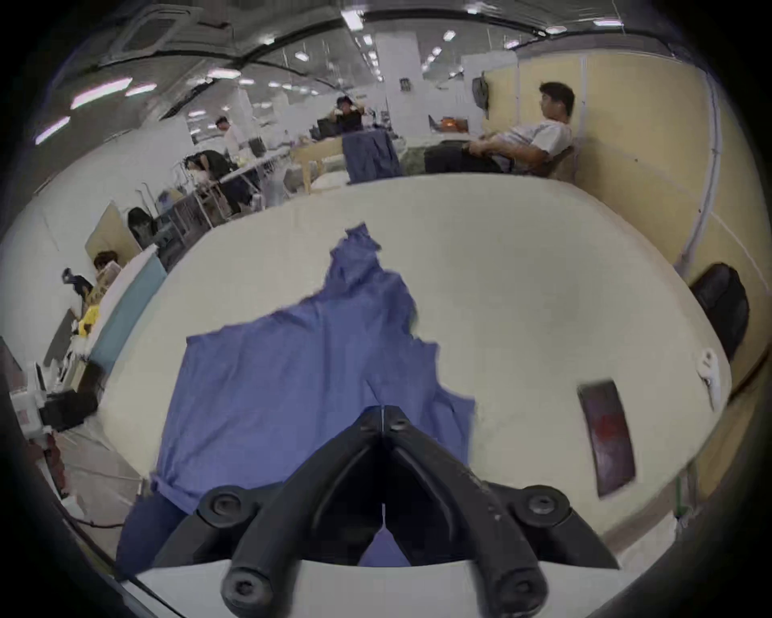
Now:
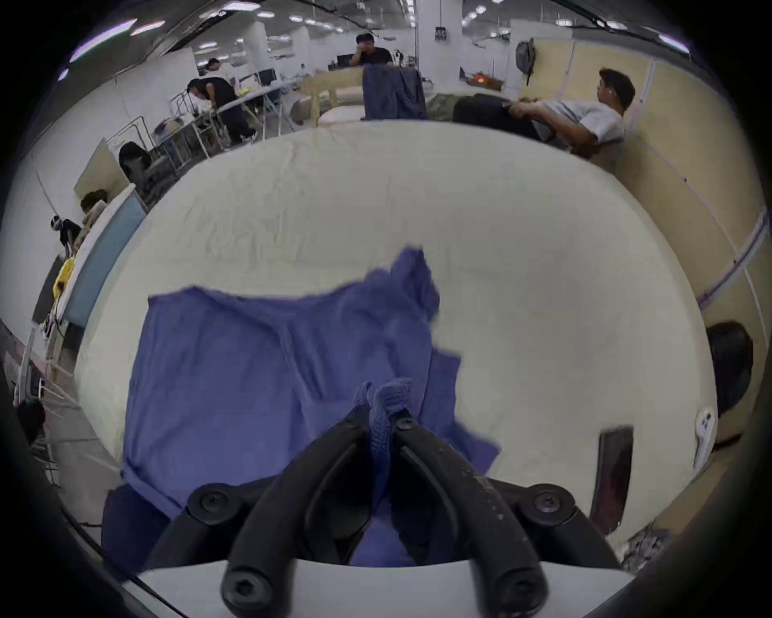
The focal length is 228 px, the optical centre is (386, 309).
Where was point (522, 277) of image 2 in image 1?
[481, 282]
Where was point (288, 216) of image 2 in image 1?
[301, 268]
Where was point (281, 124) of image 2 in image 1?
[277, 193]
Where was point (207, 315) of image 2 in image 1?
[244, 342]
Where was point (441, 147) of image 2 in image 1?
[414, 199]
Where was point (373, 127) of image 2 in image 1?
[357, 189]
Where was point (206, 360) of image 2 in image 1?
[246, 372]
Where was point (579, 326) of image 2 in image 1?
[534, 307]
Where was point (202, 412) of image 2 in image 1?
[243, 410]
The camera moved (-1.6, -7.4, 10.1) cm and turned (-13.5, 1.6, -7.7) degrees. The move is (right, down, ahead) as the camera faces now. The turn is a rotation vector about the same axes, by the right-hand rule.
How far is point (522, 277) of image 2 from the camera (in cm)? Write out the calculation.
Same point in image 1: (481, 282)
Lens distortion: too large to triangulate
Depth ≈ 28.4 cm
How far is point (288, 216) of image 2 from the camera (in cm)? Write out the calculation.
Same point in image 1: (301, 268)
Lens distortion: too large to triangulate
Depth ≈ 37.4 cm
